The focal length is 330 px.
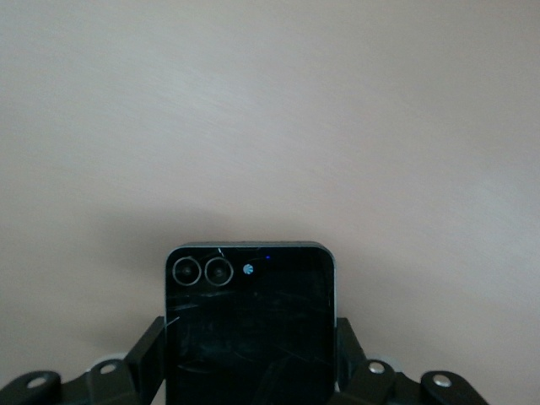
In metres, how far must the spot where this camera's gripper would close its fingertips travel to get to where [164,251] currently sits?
0.074

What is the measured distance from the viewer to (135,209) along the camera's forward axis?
19.5cm

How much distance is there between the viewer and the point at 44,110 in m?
0.186

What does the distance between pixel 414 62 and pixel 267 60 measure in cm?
9.1

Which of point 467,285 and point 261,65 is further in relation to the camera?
point 467,285

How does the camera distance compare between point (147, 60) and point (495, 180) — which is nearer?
point (147, 60)

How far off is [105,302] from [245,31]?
18.3 cm

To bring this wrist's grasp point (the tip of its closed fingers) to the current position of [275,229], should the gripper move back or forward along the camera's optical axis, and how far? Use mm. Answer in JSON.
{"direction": "forward", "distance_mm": 38}

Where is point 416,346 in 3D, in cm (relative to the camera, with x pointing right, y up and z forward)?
(9.6, -9.3, 21.6)

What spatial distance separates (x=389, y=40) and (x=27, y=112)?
218 millimetres

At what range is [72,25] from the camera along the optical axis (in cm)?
18.4

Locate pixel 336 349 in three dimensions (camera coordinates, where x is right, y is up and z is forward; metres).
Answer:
(0.027, -0.061, 0.139)

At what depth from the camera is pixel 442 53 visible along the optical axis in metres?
0.201

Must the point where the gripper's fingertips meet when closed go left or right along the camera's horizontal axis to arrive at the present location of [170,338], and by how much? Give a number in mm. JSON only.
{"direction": "left", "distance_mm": 31}

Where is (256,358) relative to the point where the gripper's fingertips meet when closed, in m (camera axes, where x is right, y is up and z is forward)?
(0.004, 0.001, -0.032)

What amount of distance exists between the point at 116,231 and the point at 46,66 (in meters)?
0.102

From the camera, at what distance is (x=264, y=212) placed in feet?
0.660

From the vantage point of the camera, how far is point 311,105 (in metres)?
0.198

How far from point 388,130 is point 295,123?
0.058 meters

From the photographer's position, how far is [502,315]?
0.218 m

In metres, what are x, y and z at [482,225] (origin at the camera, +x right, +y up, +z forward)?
(0.137, -0.013, 0.212)

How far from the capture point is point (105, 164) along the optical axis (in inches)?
7.54

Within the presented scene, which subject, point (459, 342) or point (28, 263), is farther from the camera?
point (459, 342)

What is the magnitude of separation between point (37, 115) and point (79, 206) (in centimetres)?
5.7

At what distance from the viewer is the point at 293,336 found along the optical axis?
13.2 centimetres
